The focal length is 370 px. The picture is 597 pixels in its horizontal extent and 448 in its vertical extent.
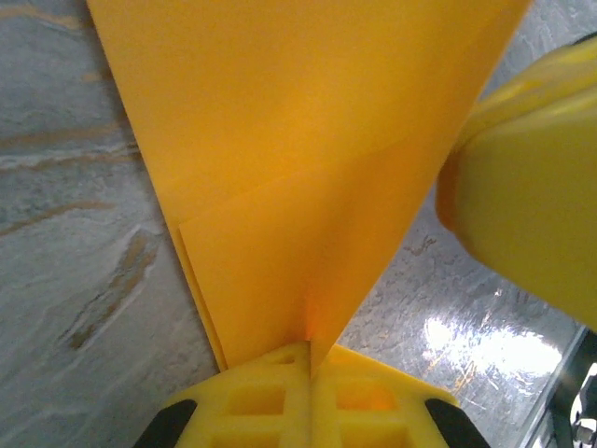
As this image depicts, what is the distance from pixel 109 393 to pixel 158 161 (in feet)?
0.15

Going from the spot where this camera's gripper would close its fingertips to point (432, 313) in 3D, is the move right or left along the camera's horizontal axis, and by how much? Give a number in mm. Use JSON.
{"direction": "right", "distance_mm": 44}

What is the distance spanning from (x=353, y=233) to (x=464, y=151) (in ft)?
0.18

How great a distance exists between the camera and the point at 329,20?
0.08m

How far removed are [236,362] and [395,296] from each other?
5.5 centimetres

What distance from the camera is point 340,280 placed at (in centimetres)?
9.8

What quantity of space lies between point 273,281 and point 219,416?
0.107 feet

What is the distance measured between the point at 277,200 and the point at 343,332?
4.6 centimetres

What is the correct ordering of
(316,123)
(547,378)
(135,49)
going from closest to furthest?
(135,49)
(316,123)
(547,378)

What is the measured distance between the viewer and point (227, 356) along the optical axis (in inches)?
3.22

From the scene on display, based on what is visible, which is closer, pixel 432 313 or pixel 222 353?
pixel 222 353

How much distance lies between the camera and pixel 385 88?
97 millimetres

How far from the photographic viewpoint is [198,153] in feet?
0.23

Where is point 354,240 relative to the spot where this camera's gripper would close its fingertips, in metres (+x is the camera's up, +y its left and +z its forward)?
(0.031, -0.013, 0.005)

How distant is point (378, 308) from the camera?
0.11m

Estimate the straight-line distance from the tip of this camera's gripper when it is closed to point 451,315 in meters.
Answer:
0.07

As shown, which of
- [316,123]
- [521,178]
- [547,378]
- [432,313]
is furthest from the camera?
[547,378]

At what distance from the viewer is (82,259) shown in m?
0.06

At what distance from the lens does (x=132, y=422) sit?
0.07 meters

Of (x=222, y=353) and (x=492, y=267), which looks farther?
(x=222, y=353)

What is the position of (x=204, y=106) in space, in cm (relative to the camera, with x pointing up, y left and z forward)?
(2.2, 1.9, 7.0)

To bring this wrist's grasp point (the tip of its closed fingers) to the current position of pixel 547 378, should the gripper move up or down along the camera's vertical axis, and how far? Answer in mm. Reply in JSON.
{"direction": "down", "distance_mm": 55}

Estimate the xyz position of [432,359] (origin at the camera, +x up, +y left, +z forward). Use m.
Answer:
(-0.050, -0.048, 0.134)

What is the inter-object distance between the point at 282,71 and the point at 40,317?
6.4 cm

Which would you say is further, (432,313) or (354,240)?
(432,313)

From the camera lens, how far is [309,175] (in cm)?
8.6

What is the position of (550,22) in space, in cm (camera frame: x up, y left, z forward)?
(8.4, -10.4, 15.2)
